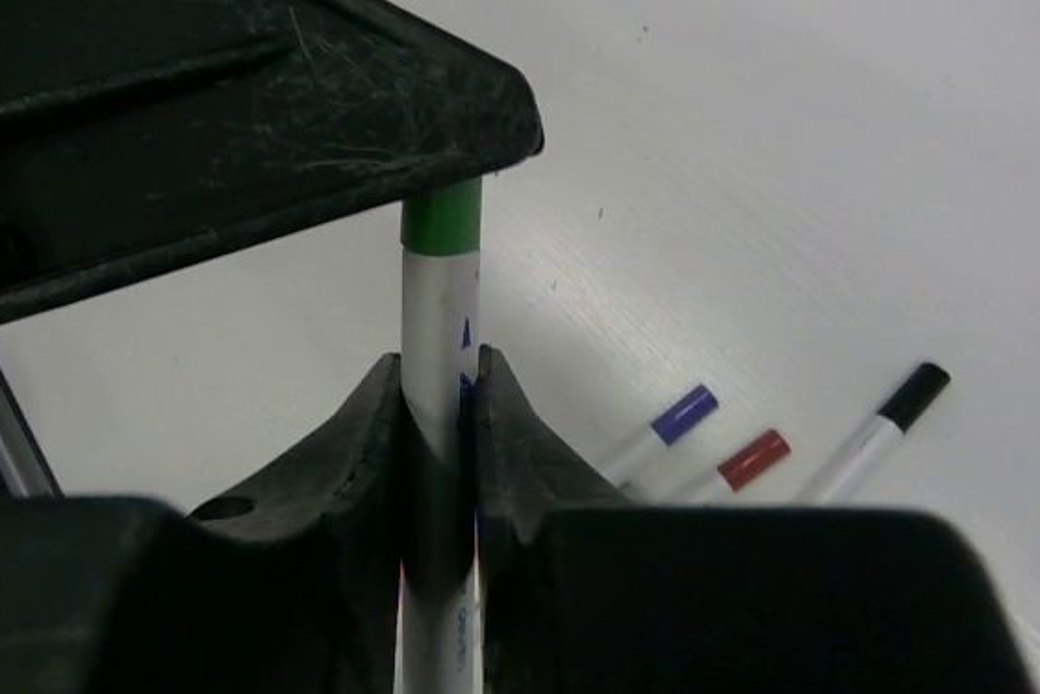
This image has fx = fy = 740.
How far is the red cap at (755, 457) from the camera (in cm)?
30.4
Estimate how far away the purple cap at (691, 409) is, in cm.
32.2
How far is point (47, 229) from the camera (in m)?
0.092
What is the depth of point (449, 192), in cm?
10.9
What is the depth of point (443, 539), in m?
0.117
